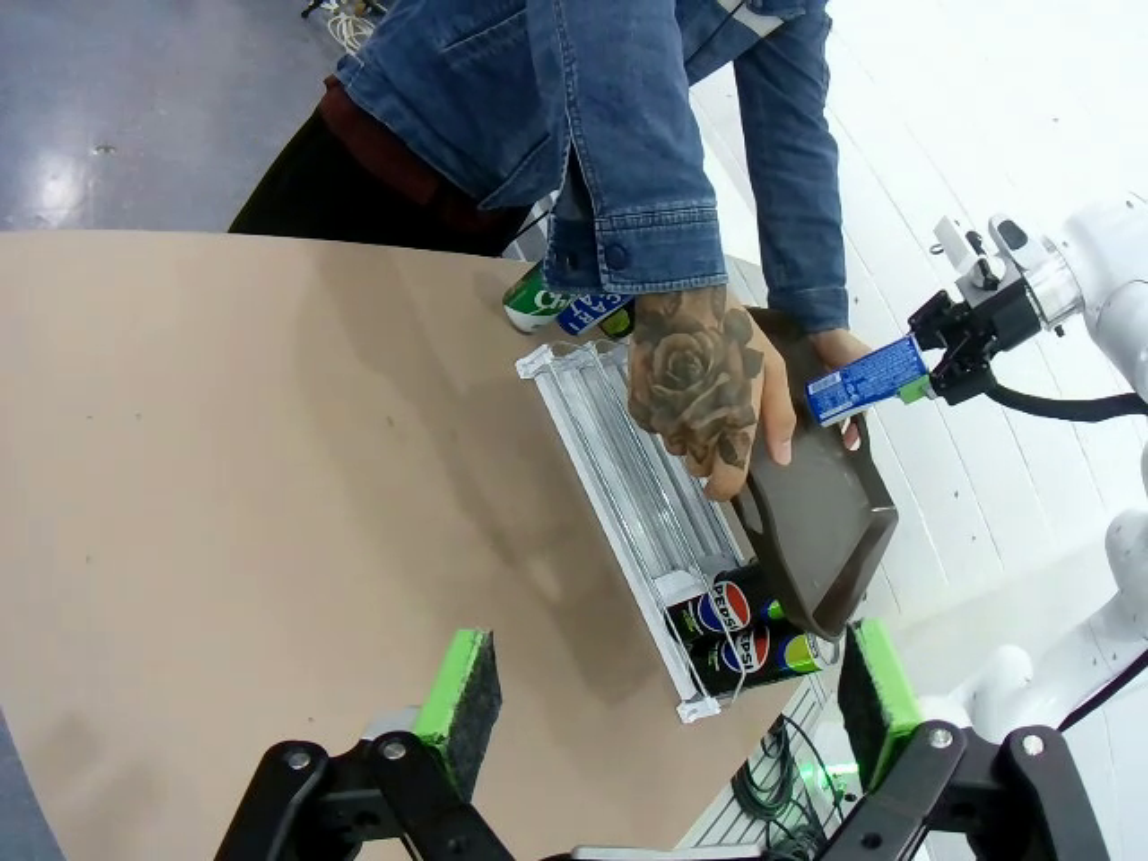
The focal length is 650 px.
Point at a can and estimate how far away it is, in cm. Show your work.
Location: (531, 305)
Edge pixels: (516, 282), (552, 321)
Size in the image = sqrt((552 - 516)^2 + (321 - 282)^2) = 53 px
True size: about 5.4 cm
Depth = focal length * true size / size in the image = 650 * 5.4 / 53 = 66.2 cm
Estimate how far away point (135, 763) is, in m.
0.250
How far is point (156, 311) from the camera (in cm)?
36.4
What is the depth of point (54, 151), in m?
1.161
